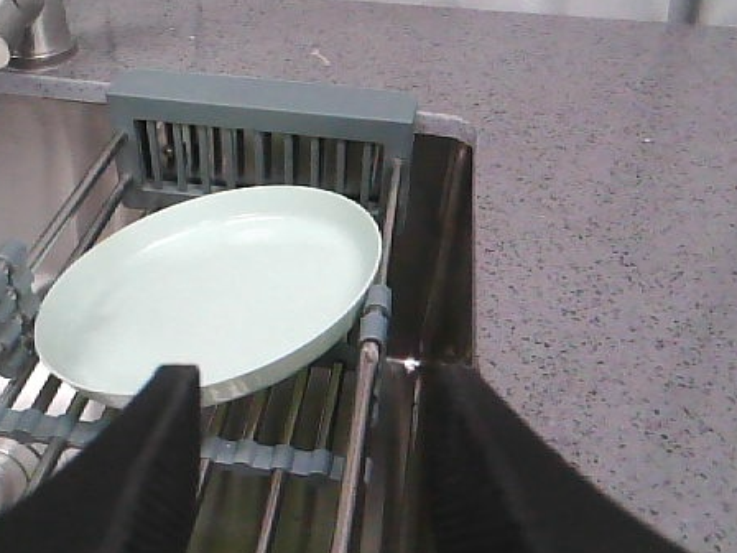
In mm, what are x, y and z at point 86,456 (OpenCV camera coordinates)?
(-30, 19, 88)

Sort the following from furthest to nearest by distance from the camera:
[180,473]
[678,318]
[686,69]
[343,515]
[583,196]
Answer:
[686,69]
[583,196]
[678,318]
[343,515]
[180,473]

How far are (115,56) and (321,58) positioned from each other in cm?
14.1

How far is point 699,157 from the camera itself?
0.469 m

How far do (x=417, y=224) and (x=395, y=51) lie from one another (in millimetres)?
136

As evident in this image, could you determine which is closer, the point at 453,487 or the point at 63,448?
the point at 453,487

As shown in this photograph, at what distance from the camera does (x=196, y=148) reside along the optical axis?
0.524 m

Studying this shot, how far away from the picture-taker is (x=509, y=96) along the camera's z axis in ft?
1.704

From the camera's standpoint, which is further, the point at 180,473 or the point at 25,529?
the point at 180,473

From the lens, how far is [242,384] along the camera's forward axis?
35.6 cm

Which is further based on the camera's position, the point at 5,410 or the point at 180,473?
the point at 5,410

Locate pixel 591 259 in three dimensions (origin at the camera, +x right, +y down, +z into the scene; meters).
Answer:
(0.104, -0.009, 0.392)

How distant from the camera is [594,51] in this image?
0.576m

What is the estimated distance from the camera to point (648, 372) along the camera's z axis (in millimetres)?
336

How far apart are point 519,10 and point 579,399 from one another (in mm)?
400

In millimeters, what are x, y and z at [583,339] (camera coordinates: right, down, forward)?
(89, 26, 349)

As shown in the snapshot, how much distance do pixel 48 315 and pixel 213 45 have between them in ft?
0.801

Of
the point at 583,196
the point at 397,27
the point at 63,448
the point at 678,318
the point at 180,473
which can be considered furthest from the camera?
the point at 397,27

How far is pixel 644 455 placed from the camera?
0.996ft

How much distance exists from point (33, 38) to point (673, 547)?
1.728ft

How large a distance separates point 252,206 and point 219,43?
5.82 inches

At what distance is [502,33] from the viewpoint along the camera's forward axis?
59.6 cm

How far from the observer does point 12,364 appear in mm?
397
